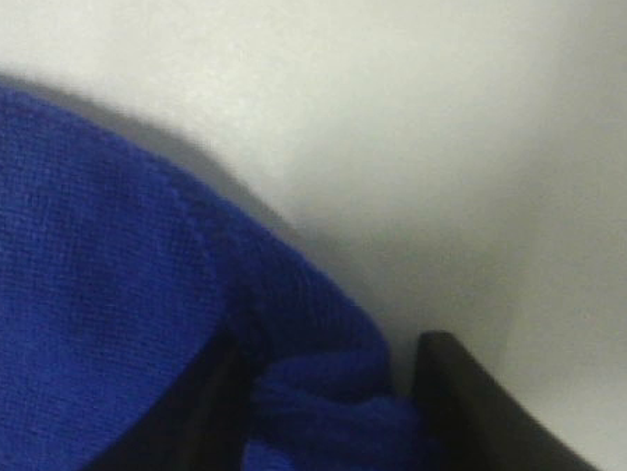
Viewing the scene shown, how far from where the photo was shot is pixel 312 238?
0.381 ft

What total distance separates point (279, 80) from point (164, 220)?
0.096ft

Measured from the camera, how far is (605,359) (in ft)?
0.377

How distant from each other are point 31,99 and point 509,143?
0.243 feet

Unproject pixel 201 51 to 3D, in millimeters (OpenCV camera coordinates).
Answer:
(-17, -29, 108)

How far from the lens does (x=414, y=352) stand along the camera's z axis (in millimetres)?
121

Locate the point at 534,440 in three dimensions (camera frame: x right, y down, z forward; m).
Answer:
(0.026, 0.024, 0.084)

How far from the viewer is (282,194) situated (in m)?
0.114

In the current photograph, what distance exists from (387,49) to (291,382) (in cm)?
5.4

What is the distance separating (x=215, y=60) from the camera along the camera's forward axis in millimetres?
108

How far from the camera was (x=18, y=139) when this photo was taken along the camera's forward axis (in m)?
0.111

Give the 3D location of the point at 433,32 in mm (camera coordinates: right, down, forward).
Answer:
(18, -30, 102)

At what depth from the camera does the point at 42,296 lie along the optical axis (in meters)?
0.121

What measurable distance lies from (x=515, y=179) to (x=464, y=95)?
0.60 inches

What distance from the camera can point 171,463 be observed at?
0.262 ft

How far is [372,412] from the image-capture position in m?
0.110

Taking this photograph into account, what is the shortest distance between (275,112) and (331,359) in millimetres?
41

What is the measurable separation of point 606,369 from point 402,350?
0.109 feet
